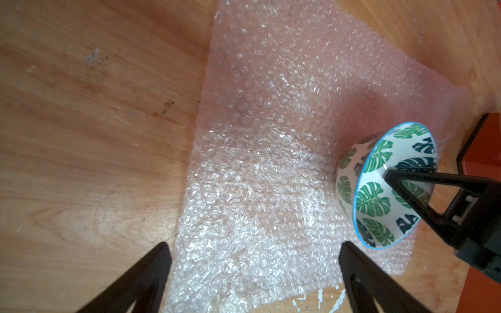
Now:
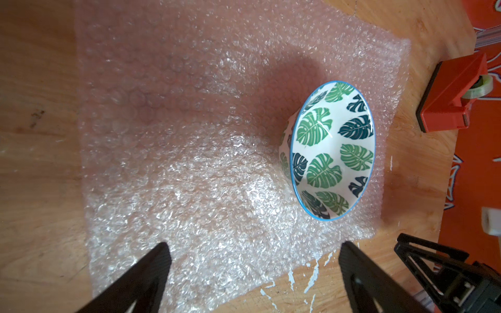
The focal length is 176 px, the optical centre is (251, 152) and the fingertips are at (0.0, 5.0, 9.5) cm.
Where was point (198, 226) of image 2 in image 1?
[260, 225]
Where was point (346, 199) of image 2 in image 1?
[392, 232]
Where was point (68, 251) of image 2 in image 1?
[161, 221]
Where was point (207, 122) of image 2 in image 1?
[284, 134]
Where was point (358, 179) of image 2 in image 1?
[408, 217]
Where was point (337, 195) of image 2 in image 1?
[383, 226]
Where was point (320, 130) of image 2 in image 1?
[377, 160]
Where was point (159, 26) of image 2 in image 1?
[267, 49]
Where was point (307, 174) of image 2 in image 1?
[356, 198]
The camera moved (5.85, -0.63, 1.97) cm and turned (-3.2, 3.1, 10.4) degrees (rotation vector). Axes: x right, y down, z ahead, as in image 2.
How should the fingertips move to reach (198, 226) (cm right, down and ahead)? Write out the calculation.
In image 1: (260, 225)
Lens distortion: small
Corrected for the turn = (260, 225) rotated by (3.2, -3.1, -10.4) degrees = (262, 212)
Shift in x = 262 − 198 = 64 px
Pixels from centre = 262 − 251 = 11 px
Depth = (focal length × move right − pixels from centre × move ahead) / shift = (176 × 5.85 − 11 × 1.97) / 64 = (1029.6 − 21.67) / 64 = 1007.93 / 64 = 15.7 cm
Right of the camera ≈ -4.8 cm
Down from the camera ≈ 6.2 cm
From the fingertips = (right, down, depth) − fingertips = (-4.8, 6.2, 15.7) − (0.0, 5.0, 9.5) = (-4.8, 1.2, 6.2) cm
Between the fingers? no
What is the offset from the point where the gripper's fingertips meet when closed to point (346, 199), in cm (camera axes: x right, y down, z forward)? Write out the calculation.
In image 1: (392, 232)
Lens distortion: small
Corrected for the turn = (392, 232) rotated by (3.2, -3.1, -10.4) degrees = (385, 193)
Shift in x = 385 − 346 = 39 px
Pixels from centre = 385 − 251 = 134 px
Depth = (focal length × move right − pixels from centre × move ahead) / shift = (176 × 5.85 − 134 × 1.97) / 39 = (1029.6 − 263.98) / 39 = 765.62 / 39 = 19.6 cm
Right of the camera ≈ 10.6 cm
Down from the camera ≈ 4.9 cm
From the fingertips = (right, down, depth) − fingertips = (10.6, 4.9, 19.6) − (0.0, 5.0, 9.5) = (10.6, -0.1, 10.1) cm
Between the fingers? no
